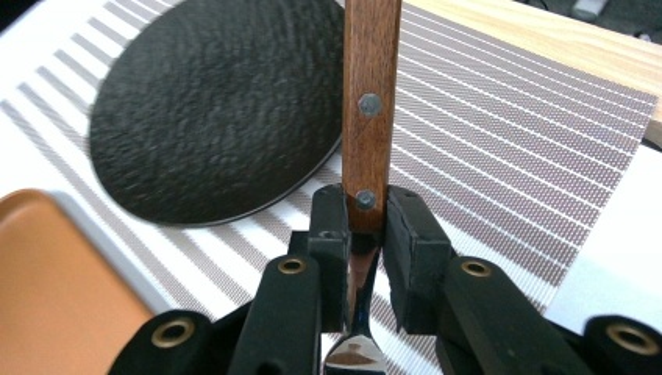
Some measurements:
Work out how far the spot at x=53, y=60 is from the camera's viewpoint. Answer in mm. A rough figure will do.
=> 331
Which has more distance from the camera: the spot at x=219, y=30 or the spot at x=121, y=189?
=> spot at x=219, y=30
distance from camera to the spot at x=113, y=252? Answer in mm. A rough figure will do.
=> 233
